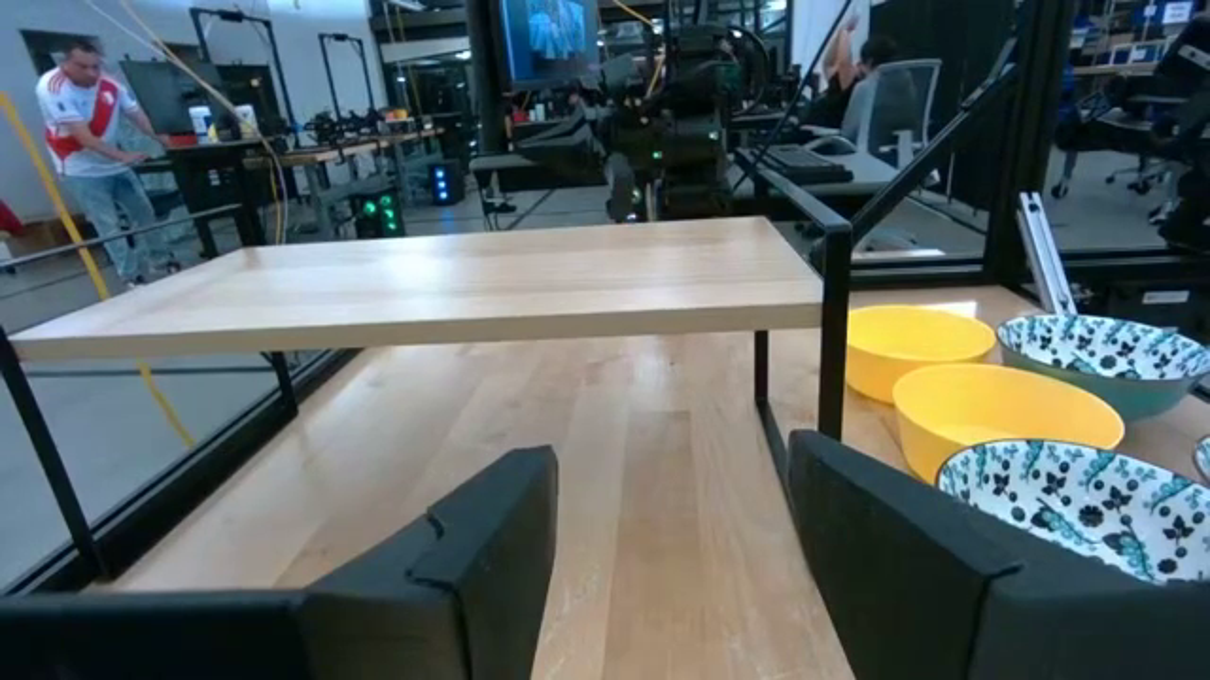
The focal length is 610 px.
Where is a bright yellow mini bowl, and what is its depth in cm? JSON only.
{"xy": [968, 405], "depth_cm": 42.6}
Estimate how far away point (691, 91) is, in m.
0.616
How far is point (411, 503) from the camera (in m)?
0.412
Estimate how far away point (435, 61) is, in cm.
379.2
